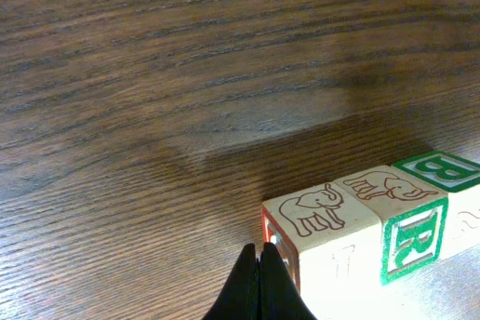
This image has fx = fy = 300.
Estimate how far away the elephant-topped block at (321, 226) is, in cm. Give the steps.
Real span: about 3.7 cm
Endpoints: (311, 187), (338, 292)
Span in the image = sqrt((338 - 311)^2 + (292 - 187)^2) = 108 px
Depth = focal length * real span / span in the image = 300 * 3.7 / 108 = 10.3 cm
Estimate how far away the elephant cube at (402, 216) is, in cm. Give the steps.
Real span: about 4.0 cm
Endpoints: (380, 167), (425, 264)
Span in the image = sqrt((425 - 380)^2 + (264 - 167)^2) = 107 px
Depth = focal length * real span / span in the image = 300 * 4.0 / 107 = 11.2 cm
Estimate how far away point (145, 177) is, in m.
0.094
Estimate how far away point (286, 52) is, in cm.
9.8
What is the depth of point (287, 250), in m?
0.095
